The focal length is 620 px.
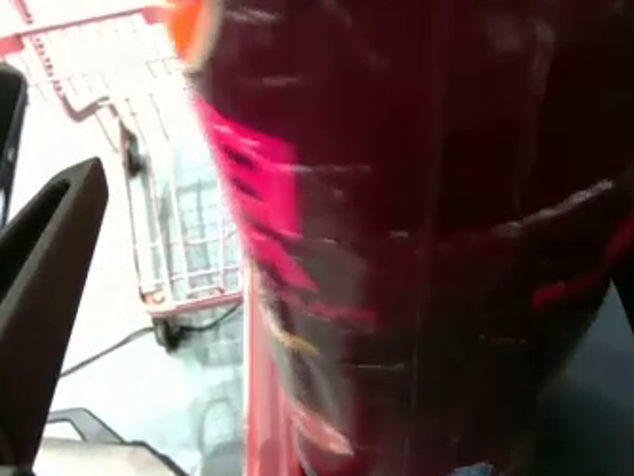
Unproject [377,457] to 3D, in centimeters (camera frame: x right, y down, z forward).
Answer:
(1.1, 4.1, 11.9)

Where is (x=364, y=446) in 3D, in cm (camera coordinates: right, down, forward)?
(0.8, 3.8, 11.7)

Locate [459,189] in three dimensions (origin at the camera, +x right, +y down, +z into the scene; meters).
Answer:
(0.015, -0.005, 0.066)

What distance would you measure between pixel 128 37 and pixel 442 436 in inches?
27.81

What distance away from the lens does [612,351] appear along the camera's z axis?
0.619ft

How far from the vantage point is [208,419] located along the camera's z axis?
1091mm

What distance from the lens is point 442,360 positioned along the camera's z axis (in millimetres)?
91

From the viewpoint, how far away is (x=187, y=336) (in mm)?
1192

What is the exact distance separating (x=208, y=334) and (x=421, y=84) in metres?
1.169

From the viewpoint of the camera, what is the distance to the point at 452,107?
58mm

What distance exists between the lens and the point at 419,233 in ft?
0.231

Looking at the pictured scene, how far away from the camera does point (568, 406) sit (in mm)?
180

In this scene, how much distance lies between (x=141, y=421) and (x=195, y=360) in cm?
13.8

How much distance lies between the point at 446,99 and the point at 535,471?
0.467ft

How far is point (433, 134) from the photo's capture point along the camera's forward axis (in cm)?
6.0

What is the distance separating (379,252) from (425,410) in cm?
4.0

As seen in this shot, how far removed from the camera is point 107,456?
871 millimetres
